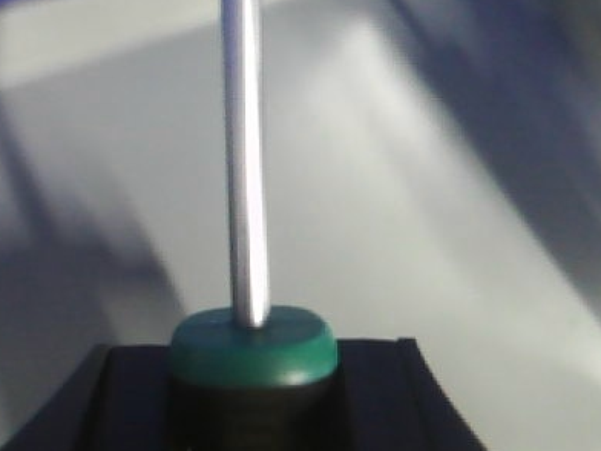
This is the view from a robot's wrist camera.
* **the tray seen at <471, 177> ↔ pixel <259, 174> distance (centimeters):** 14.0
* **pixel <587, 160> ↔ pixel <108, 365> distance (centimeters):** 20.6
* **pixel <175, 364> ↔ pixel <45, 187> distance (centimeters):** 8.6
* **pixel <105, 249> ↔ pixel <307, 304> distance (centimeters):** 5.3
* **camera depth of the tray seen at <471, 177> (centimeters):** 23.4
